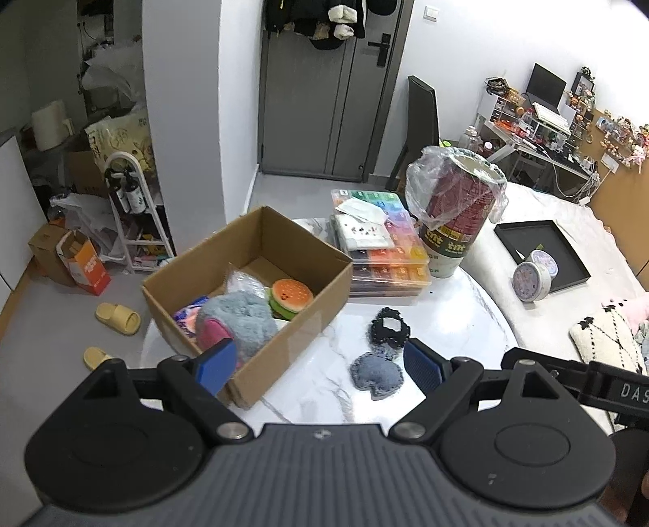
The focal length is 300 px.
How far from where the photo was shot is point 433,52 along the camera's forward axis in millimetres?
1349

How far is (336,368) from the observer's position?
1.221ft

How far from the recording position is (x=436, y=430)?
6.0 cm

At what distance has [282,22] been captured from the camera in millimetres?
1132

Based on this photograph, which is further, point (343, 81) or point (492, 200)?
point (343, 81)

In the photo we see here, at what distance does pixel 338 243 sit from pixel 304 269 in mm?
107

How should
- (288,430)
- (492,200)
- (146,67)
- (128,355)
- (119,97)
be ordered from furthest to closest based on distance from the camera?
1. (119,97)
2. (128,355)
3. (146,67)
4. (492,200)
5. (288,430)

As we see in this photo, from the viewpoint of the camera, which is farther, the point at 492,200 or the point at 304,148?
the point at 304,148

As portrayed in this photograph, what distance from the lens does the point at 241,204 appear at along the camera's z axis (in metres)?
1.462

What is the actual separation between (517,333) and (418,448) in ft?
3.034

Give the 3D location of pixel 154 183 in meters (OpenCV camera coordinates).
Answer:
(-0.623, -0.326, 0.976)

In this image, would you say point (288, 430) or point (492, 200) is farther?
point (492, 200)

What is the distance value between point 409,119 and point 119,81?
156.3cm

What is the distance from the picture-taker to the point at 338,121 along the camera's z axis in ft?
5.694

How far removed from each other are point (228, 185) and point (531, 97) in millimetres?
1965

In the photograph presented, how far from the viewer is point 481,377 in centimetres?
8.4

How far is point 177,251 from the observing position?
1.220 metres

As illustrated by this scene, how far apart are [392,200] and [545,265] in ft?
2.571

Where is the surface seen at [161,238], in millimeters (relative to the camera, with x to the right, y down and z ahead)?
(-667, -133, 1136)

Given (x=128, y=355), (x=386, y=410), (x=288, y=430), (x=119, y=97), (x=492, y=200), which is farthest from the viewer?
(x=119, y=97)

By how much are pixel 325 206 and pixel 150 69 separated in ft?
4.265

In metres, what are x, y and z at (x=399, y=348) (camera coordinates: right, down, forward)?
(0.108, 0.107, 0.398)

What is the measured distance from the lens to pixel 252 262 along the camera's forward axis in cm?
46.2
